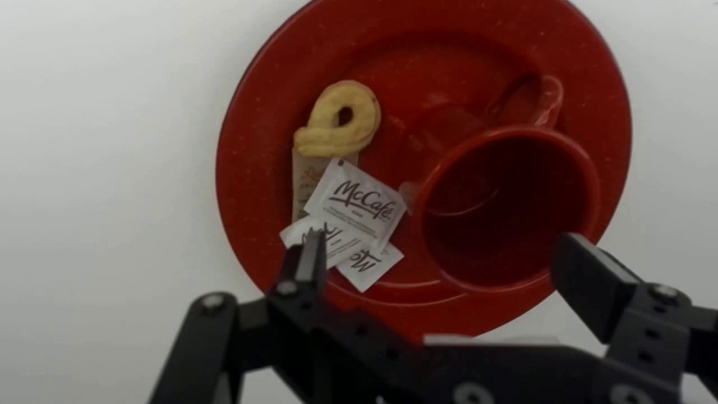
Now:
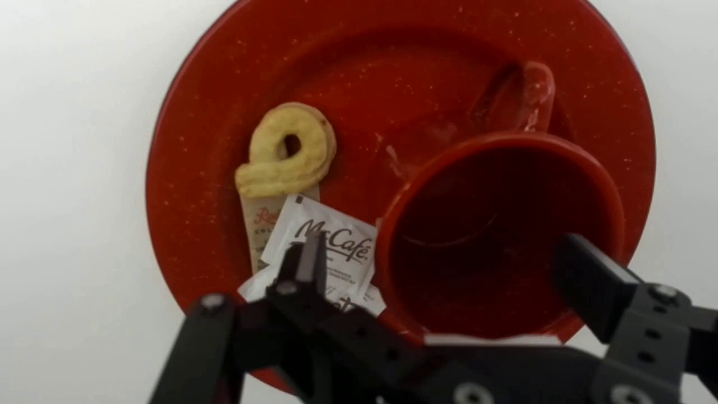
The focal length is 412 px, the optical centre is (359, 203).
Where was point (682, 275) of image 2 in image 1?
[636, 260]
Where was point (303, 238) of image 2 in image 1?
[341, 195]
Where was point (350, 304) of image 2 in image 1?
[369, 256]
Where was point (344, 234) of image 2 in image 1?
[373, 196]
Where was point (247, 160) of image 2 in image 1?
[305, 124]
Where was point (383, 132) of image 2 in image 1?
[419, 114]
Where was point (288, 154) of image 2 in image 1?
[340, 122]
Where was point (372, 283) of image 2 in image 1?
[390, 241]
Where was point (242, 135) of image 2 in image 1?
[306, 103]
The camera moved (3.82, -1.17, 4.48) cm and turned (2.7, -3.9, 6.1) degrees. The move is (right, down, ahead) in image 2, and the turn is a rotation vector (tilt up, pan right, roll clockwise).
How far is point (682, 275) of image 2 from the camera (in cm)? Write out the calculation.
In image 1: (636, 260)
Lens distortion: small
With the camera's turn undone = (636, 260) rotated by (-2.7, 3.9, -6.1) degrees = (687, 250)
Shift in y = 250 - 275 = -25 px
Pixels from centre = 250 - 203 = 47 px
Depth = (focal length × move down - pixels from centre × move ahead) / shift = (412 × (-1.17) - 47 × 4.48) / (-25) = (-482.04 - 210.56) / (-25) = -692.6 / (-25) = 27.7 cm
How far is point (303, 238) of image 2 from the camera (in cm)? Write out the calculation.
In image 1: (341, 195)
Lens distortion: small
With the camera's turn undone = (341, 195) rotated by (-2.7, 3.9, -6.1) degrees = (369, 215)
Shift in x = 369 - 303 = 66 px
Pixels from centre = 369 - 359 = 10 px
Depth = (focal length × move right - pixels from centre × move ahead) / shift = (412 × 3.82 - 10 × 4.48) / 66 = (1573.84 - 44.8) / 66 = 1529.04 / 66 = 23.2 cm
